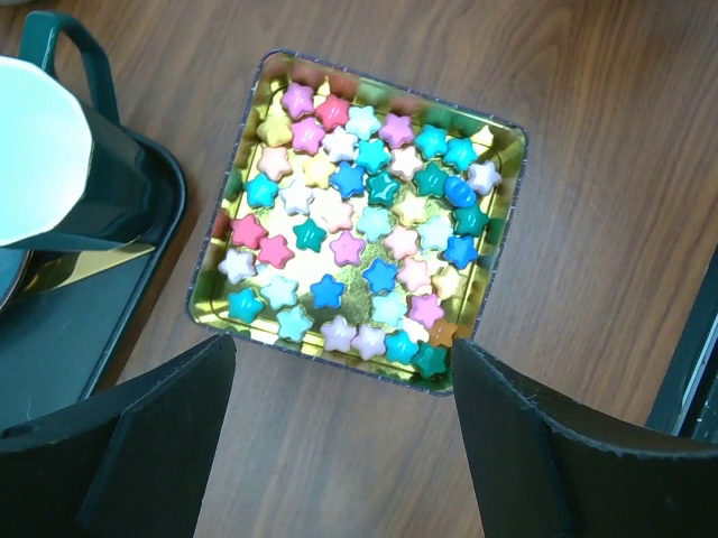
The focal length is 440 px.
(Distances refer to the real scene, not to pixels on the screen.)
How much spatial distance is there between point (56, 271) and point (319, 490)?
0.237 m

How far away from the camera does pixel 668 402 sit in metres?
0.321

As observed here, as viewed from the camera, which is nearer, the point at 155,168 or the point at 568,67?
the point at 155,168

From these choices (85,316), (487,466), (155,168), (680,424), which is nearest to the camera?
(487,466)

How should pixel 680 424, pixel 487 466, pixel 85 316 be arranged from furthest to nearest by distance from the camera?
pixel 680 424
pixel 85 316
pixel 487 466

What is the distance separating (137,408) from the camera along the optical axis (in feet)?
0.275

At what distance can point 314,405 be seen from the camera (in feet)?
1.010

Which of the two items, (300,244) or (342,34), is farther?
(342,34)

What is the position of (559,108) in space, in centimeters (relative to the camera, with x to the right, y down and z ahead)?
(14.2, -12.1, 31.9)

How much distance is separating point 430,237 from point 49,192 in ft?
0.691

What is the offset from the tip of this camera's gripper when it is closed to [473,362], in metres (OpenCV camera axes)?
(0.038, 0.000, -0.029)

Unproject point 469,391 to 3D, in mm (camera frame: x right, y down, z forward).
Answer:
(29, 33, 122)

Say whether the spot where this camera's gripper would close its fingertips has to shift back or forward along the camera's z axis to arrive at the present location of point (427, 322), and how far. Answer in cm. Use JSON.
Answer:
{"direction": "forward", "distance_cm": 14.5}

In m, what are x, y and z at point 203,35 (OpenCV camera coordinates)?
(-0.115, -0.169, 0.307)

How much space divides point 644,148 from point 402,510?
0.319 metres

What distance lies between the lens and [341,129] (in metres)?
0.293

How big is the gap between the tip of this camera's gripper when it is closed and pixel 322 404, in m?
0.176

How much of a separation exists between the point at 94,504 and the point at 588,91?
0.369 m

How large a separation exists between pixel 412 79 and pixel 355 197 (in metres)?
0.099

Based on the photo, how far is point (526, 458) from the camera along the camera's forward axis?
81 mm

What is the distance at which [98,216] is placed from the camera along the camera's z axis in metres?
0.215

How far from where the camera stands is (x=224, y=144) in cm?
30.7

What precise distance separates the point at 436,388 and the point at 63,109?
241 millimetres

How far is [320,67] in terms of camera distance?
0.864 ft

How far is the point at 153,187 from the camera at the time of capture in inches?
10.57

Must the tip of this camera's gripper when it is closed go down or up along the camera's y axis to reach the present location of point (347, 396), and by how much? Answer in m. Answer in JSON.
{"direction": "down", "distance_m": 0.063}
